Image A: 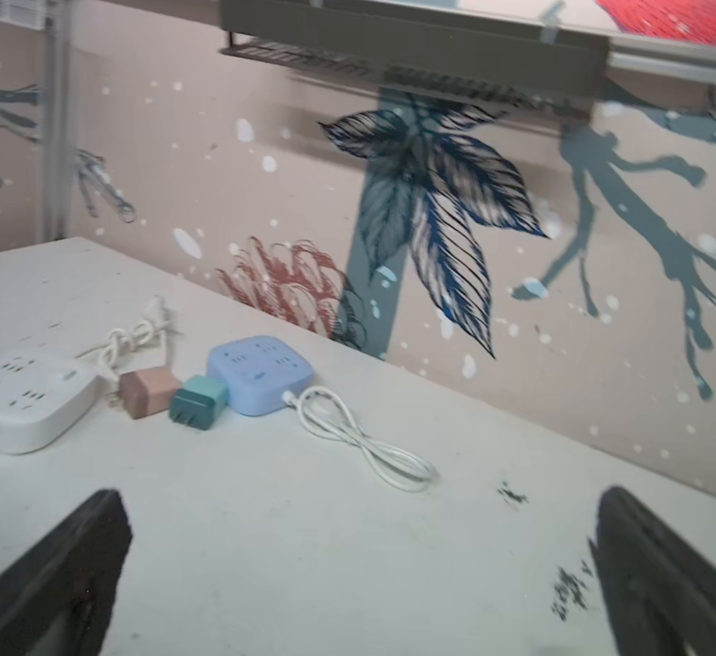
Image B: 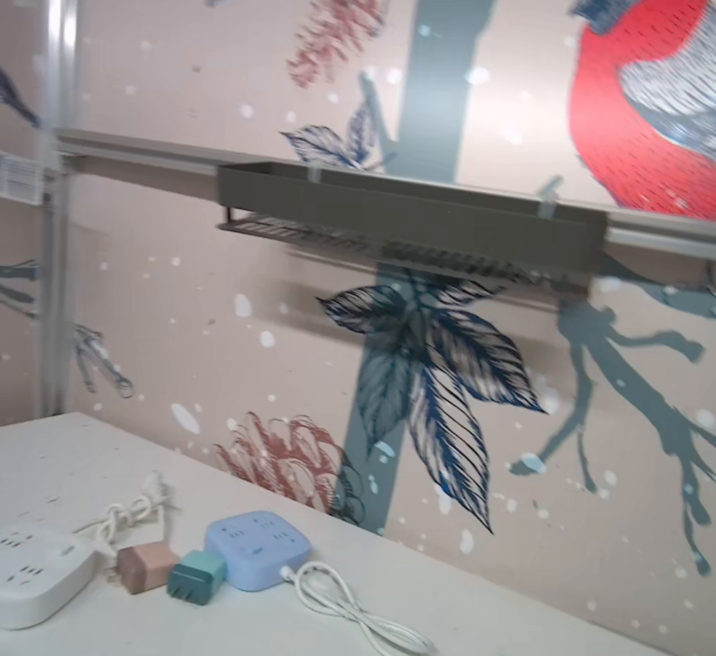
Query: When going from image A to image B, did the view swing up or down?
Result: up
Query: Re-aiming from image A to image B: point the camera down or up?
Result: up
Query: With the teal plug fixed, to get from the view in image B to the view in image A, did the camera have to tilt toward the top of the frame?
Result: no
